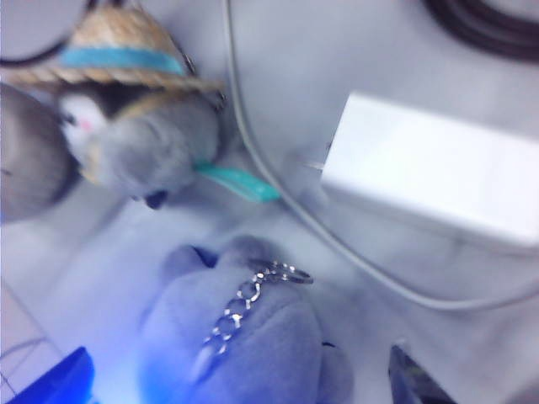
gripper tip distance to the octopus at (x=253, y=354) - 1.2 cm
